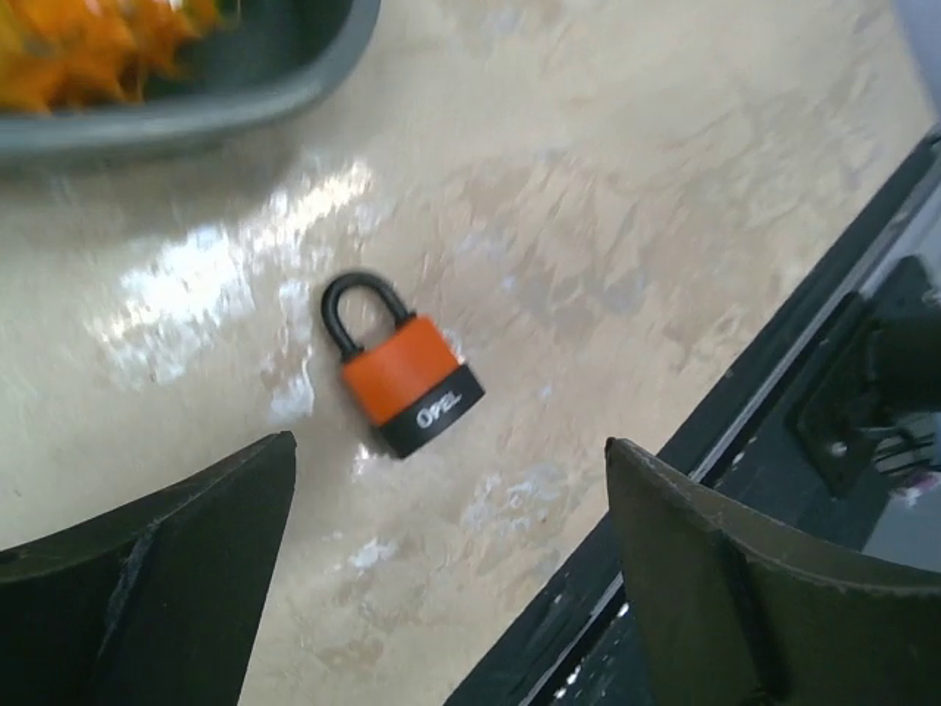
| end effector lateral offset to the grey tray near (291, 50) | Left: 2.5in |
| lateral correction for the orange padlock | Left: 0.7in |
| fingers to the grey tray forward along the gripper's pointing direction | 6.0in |
